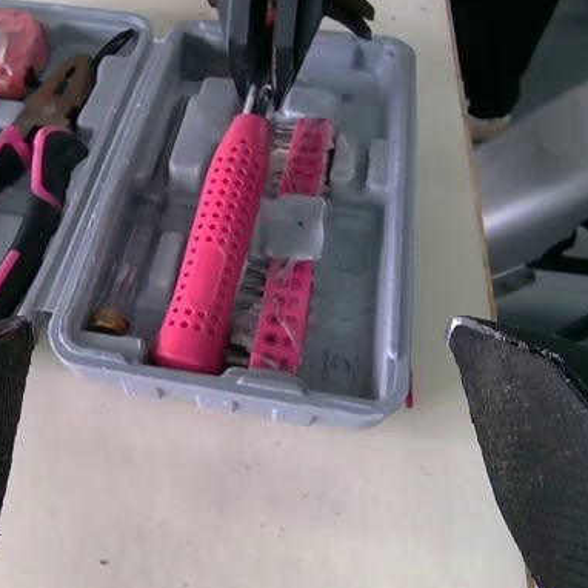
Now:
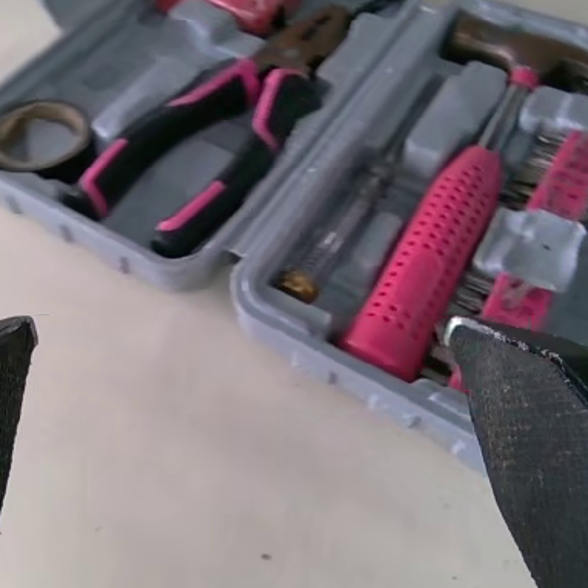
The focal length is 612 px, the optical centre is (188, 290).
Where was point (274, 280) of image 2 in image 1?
[87, 324]
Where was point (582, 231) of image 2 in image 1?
[323, 203]
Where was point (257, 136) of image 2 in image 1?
[38, 197]
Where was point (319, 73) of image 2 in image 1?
[79, 122]
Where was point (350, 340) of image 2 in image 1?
[159, 354]
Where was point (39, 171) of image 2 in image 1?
out of view
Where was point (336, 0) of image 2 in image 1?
[78, 50]
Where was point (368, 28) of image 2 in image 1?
[111, 70]
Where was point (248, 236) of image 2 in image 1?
[53, 291]
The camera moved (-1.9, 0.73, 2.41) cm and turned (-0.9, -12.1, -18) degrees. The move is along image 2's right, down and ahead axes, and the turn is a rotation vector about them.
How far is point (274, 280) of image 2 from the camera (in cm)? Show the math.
Same point in image 1: (87, 324)
Lens distortion: small
With the camera's turn undone = (87, 324) rotated by (0.9, 12.1, 18) degrees = (211, 302)
Disparity in x = 211 - 274 = -63 px
Pixels from centre = 211 - 188 = 23 px
Depth = (focal length * move right - pixels from centre * move ahead) / disparity = (612 * (-1.9) - 23 * 2.41) / (-63) = (-1162.8 - 55.43) / (-63) = -1218.23 / (-63) = 19.3 cm
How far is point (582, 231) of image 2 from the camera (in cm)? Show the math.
Same point in image 1: (323, 203)
Lens distortion: small
With the camera's turn undone = (323, 203) rotated by (0.9, 12.1, 18) degrees = (490, 257)
Disparity in x = 490 - 582 = -92 px
Pixels from centre = 490 - 188 = 302 px
Depth = (focal length * move right - pixels from centre * move ahead) / disparity = (612 * (-1.9) - 302 * 2.41) / (-92) = (-1162.8 - 727.82) / (-92) = -1890.62 / (-92) = 20.6 cm
